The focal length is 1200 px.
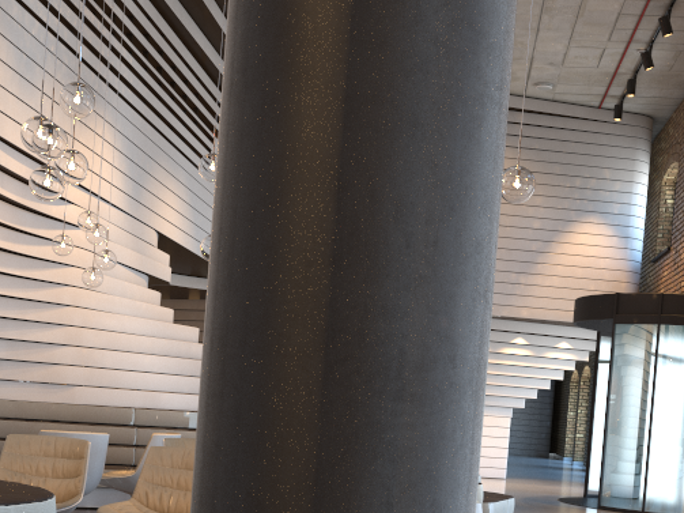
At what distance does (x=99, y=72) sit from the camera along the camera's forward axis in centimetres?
1139

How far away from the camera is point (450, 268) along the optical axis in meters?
1.46

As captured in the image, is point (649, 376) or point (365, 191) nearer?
point (365, 191)

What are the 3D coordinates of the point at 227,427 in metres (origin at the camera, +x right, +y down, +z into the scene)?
(-0.14, 0.21, 1.45)

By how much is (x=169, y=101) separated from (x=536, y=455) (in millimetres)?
24325

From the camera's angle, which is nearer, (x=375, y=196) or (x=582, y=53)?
(x=375, y=196)

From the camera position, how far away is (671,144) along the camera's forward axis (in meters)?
19.8

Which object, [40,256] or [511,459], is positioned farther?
[511,459]

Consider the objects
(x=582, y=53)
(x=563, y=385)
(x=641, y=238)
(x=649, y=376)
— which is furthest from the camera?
(x=563, y=385)

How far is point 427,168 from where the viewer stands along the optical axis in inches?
57.0

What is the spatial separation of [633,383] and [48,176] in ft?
35.8

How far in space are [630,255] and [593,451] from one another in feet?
12.3

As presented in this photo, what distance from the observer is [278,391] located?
142 centimetres

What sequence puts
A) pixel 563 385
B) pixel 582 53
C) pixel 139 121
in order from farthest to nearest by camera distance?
pixel 563 385 → pixel 582 53 → pixel 139 121

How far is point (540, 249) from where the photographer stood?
19.6 meters

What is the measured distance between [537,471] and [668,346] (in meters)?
10.6

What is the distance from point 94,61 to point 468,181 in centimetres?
1016

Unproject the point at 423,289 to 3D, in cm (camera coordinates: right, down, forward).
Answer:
(10, 4, 143)

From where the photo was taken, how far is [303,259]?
143 centimetres

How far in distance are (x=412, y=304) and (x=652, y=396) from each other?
14.1 metres

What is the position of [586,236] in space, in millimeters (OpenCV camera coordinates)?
(3944, -302, 19716)

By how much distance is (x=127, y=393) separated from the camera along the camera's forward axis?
37.2 feet

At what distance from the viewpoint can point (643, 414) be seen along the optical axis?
49.2 feet
